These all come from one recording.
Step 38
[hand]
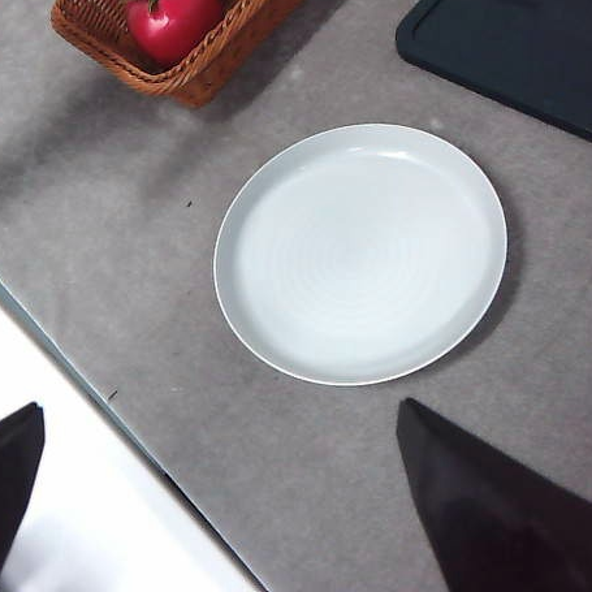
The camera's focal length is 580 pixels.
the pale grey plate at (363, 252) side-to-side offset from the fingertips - right 3.7 inches
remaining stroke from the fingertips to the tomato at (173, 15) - 15.4 inches
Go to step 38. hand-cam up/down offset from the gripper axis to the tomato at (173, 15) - up 3.8 inches
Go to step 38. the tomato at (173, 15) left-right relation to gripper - left
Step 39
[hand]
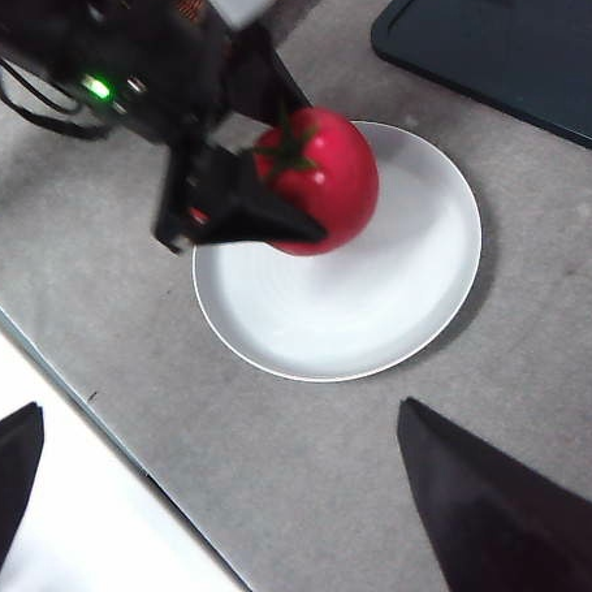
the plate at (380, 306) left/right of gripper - right
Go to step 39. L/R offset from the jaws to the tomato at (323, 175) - right 2.1 inches
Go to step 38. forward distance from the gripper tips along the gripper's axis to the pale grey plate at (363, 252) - 10.4 inches
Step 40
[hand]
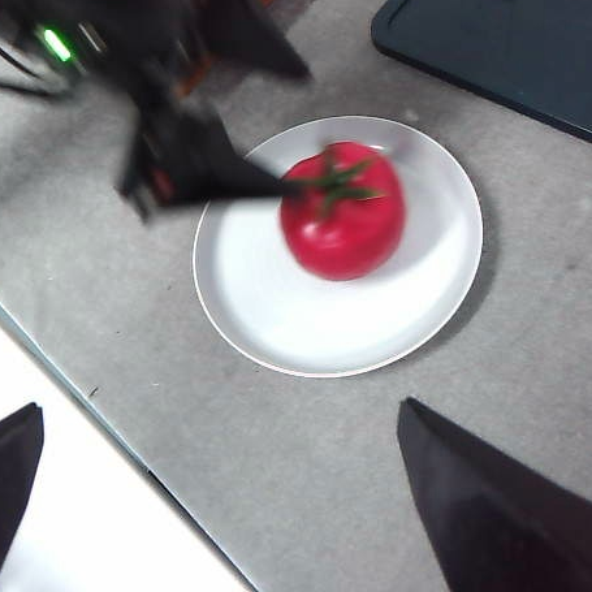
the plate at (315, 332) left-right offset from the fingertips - right 2.4 inches
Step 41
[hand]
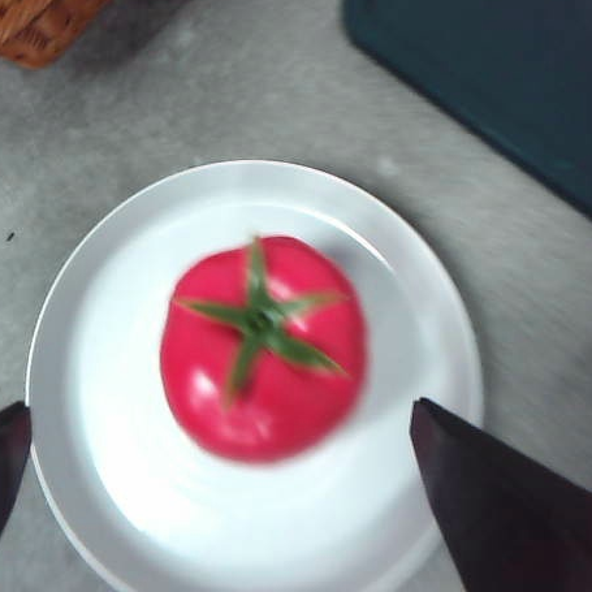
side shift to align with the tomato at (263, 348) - right 0.5 inches
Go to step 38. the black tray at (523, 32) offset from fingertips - right 8.2 inches, then up 3.3 inches, then forward 13.2 inches
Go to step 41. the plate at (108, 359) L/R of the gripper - left
